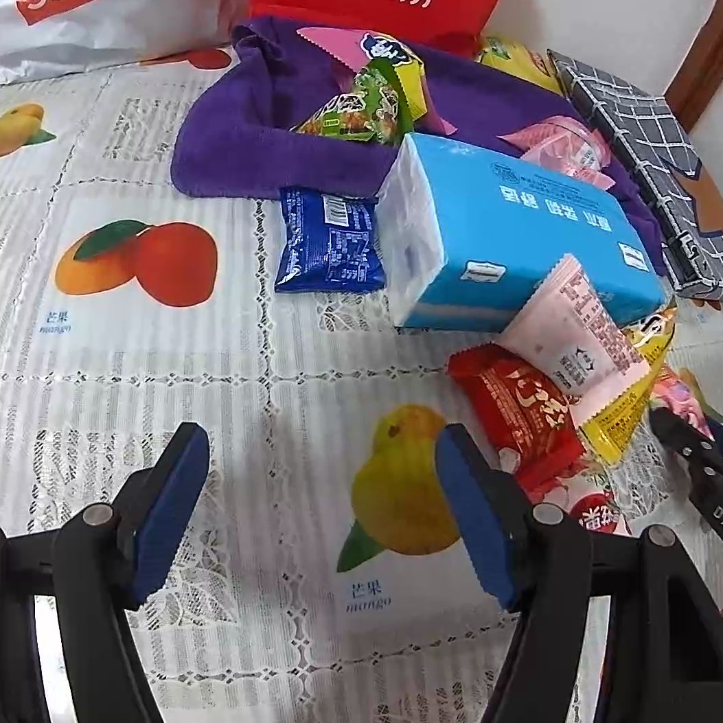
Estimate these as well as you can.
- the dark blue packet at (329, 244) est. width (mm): 45
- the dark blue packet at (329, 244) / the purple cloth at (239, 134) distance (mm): 76
